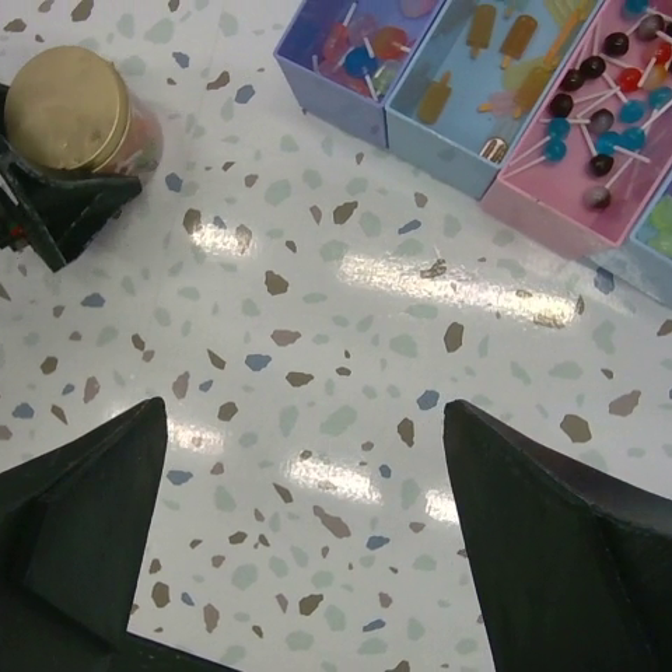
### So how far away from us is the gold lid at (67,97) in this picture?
0.344 m from the camera.

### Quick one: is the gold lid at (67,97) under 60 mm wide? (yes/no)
no

